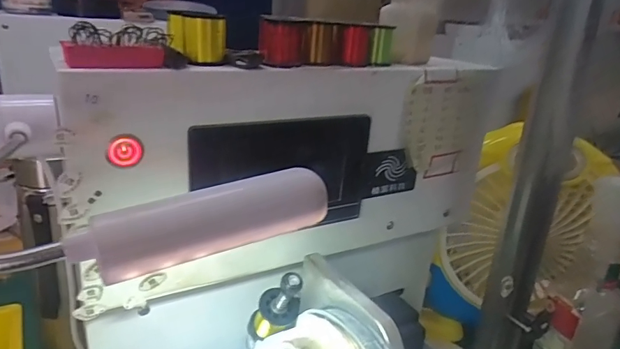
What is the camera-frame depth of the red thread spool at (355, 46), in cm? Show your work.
Edge pixels: (357, 25), (354, 66)
True size parallel to the image plane ≈ 3.1 cm
Size in pixels = sqrt((357 - 354)^2 + (66 - 25)^2) = 41 px
Focal length ≈ 450 px
Depth = focal length * true size / size in pixels = 450 * 3.1 / 41 = 34.0 cm
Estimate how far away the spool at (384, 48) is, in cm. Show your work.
Edge pixels: (384, 25), (380, 65)
True size parallel to the image plane ≈ 3.2 cm
Size in pixels = sqrt((384 - 380)^2 + (65 - 25)^2) = 40 px
Depth = focal length * true size / size in pixels = 450 * 3.2 / 40 = 36.0 cm
